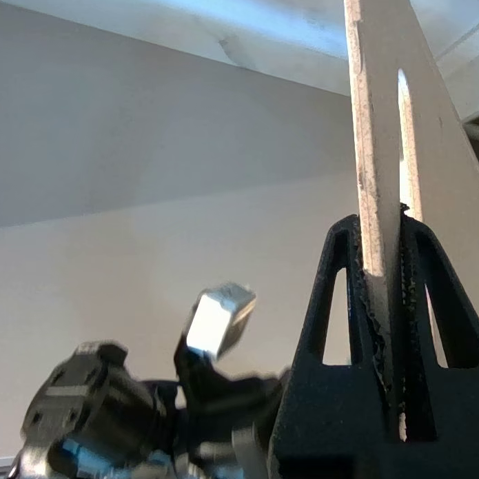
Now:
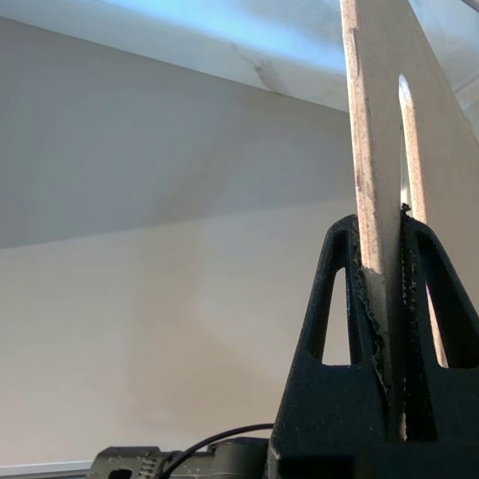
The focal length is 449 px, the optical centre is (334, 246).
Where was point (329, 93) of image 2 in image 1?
[298, 68]
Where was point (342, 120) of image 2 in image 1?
[314, 97]
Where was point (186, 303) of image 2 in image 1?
[153, 288]
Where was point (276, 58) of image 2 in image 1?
[241, 30]
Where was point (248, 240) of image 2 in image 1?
[217, 221]
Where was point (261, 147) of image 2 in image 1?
[229, 125]
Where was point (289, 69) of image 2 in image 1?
[255, 43]
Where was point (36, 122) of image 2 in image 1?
out of view
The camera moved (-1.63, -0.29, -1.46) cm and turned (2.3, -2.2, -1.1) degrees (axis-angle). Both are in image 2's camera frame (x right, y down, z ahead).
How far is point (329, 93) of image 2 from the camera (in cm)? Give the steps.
Match in image 1: (298, 68)
Lens distortion: small
Corrected for the turn = (298, 68) rotated by (-2.3, 2.2, 1.1) degrees = (319, 88)
Disparity in x = 319 − 329 = -10 px
Pixels from centre = 319 − 334 = -15 px
Depth = (focal length × move right − pixels from centre × move ahead) ÷ disparity = (449 × (-1.63) − (-15) × (-1.46)) ÷ (-10) = (-731.87 − 21.9) ÷ (-10) = -753.77 ÷ (-10) = 75.4 cm
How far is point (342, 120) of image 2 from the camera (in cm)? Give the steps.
Match in image 1: (314, 97)
Lens distortion: small
Corrected for the turn = (314, 97) rotated by (-2.3, 2.2, 1.1) degrees = (334, 117)
Disparity in x = 334 − 342 = -8 px, too small to triangulate
Estimated depth ≈ 81.8 cm
